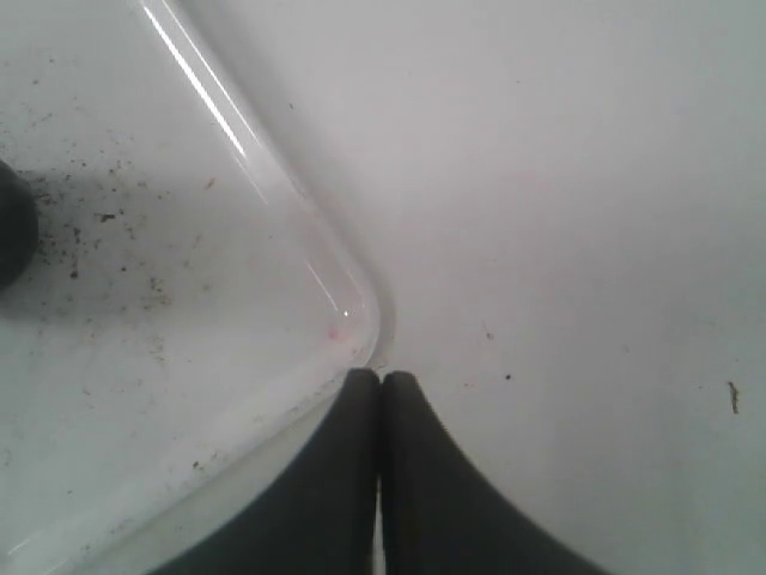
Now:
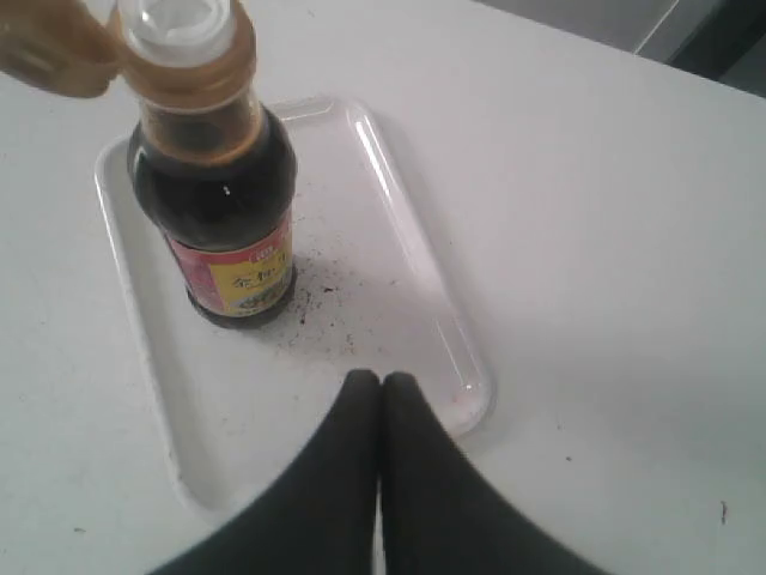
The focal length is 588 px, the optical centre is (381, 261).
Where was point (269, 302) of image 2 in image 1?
out of view
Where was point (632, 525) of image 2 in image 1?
[609, 447]
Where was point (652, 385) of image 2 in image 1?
[610, 247]
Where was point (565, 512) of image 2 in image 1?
[513, 453]
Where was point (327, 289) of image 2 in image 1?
[105, 216]
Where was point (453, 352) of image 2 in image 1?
[317, 268]
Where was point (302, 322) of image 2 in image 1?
[74, 276]
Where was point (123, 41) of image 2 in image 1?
out of view
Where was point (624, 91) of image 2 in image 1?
out of view
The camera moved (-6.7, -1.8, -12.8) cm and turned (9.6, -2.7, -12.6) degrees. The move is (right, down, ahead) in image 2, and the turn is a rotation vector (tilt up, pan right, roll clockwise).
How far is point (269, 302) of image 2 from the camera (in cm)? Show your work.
In image 1: out of view, so can't triangulate
Depth by eye ≈ 33.0 cm
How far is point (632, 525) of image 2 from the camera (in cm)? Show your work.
In image 1: (609, 447)
Lens distortion: small
Corrected for the turn = (609, 447) rotated by (-9.6, 2.7, 12.6) degrees = (599, 622)
Shift in y = 622 - 525 = 97 px
Pixels from centre = 622 - 261 = 361 px
Depth = (focal length * move down - pixels from centre * move ahead) / shift = (588 * (-1.8) - 361 * (-12.8)) / 97 = (-1058.4 - (-4620.8)) / 97 = 3562.4 / 97 = 36.7 cm
